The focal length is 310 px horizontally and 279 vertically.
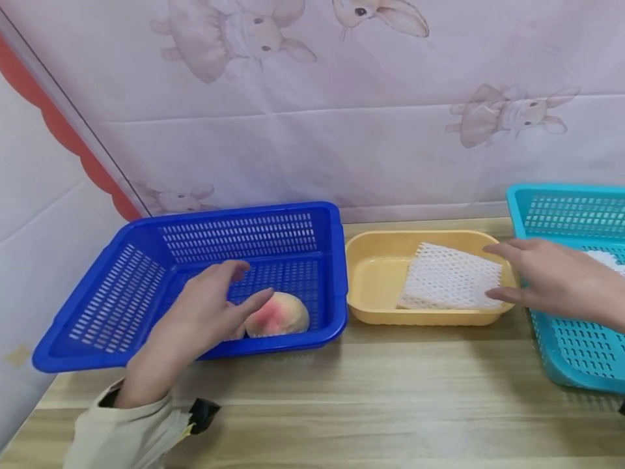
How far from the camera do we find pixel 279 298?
408 millimetres

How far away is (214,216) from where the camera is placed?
54.8 cm

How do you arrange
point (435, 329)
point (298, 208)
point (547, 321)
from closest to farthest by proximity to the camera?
point (547, 321)
point (435, 329)
point (298, 208)

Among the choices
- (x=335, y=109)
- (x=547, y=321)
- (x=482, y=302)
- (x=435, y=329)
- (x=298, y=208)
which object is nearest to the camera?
(x=547, y=321)

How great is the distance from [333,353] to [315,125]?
37.2cm

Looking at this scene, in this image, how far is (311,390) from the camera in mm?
394

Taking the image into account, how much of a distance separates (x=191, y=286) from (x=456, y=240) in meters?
0.403

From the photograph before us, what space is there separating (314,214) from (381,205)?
0.146 m

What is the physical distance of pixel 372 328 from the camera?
1.447 feet

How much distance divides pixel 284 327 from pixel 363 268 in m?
0.174

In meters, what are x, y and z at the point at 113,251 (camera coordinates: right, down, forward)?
(-0.288, 0.027, 0.509)

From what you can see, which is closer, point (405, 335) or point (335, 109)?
point (405, 335)

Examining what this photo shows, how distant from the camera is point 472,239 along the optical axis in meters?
0.495

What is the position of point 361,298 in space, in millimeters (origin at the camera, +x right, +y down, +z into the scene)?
(76, 109, 476)

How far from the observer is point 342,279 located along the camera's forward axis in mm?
393

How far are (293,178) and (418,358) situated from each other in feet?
1.238

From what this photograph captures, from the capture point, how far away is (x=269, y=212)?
53.0 cm

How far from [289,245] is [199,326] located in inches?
11.77

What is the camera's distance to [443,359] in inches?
15.50

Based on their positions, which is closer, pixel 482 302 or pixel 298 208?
pixel 482 302

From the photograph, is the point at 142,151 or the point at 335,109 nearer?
the point at 335,109

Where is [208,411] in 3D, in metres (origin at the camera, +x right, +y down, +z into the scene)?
(-0.101, 0.194, 0.328)

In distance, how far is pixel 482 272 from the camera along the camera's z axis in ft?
1.358
